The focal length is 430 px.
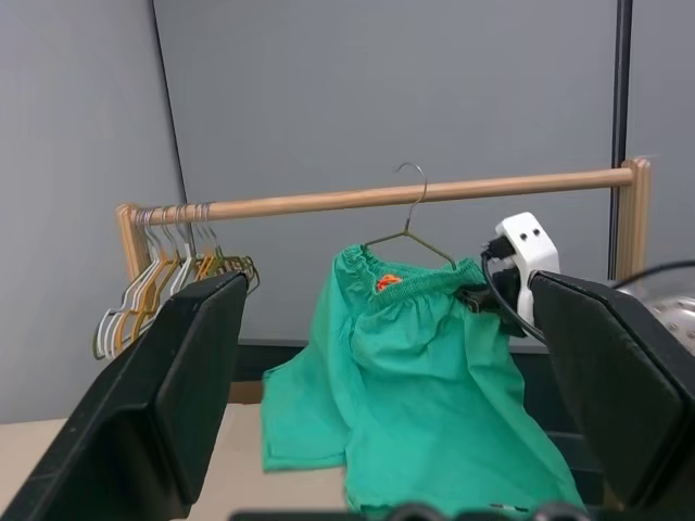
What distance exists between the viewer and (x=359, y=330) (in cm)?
55.3

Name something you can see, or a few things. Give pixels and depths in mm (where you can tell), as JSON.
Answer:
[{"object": "teal shorts", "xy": [418, 369], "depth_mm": 516}, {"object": "wooden rail", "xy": [325, 202], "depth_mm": 671}, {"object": "wire hanger", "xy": [406, 230]}]

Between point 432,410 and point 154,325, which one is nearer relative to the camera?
point 154,325

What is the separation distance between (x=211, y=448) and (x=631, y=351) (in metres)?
0.076

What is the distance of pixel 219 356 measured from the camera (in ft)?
0.275

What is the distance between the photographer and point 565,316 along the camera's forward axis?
0.295 ft

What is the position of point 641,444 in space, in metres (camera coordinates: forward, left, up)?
(0.067, -0.048, -0.030)

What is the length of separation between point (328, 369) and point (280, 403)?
97mm

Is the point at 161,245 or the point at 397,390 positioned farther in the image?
the point at 161,245

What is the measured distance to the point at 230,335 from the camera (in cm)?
9.1

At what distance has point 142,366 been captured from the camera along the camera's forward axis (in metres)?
0.065

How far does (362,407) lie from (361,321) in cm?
10.9

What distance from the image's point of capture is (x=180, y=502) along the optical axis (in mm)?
72

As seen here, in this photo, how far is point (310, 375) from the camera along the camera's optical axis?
60.6cm

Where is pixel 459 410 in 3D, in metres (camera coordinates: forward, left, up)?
(0.503, -0.139, -0.180)

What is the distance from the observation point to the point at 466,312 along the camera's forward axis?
0.482 metres

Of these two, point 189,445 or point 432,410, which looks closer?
point 189,445

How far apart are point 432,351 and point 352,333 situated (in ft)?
0.356
